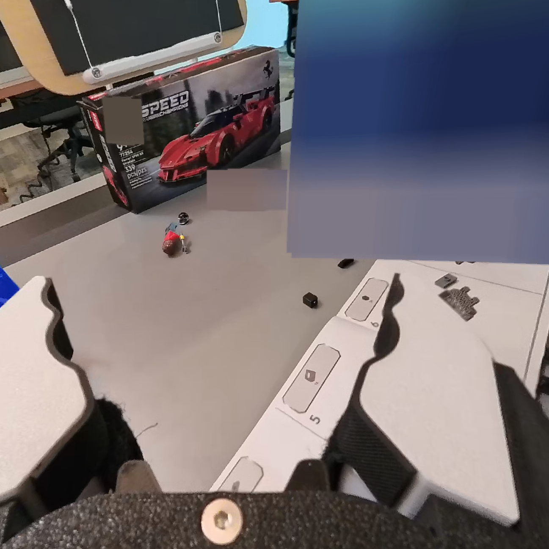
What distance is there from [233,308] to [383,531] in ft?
0.858

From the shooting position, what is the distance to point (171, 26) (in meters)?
0.473

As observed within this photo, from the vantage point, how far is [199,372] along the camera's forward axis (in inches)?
10.06

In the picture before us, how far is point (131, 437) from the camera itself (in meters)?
0.216

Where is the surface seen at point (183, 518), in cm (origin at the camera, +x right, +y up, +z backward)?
(-1.4, -3.6, -4.7)

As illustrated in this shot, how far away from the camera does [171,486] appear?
0.195 meters

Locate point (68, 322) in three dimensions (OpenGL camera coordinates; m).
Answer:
(-0.202, -0.047, -0.304)

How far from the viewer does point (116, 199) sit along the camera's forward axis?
0.473 metres

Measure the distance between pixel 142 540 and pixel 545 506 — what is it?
0.063m

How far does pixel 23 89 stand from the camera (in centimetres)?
122.6

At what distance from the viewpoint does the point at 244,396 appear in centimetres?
23.8

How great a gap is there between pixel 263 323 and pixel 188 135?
29.6 centimetres

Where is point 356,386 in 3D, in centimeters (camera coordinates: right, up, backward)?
(1.7, -2.5, -7.9)

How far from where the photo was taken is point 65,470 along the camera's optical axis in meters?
0.059

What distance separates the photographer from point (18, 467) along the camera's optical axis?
0.053 meters
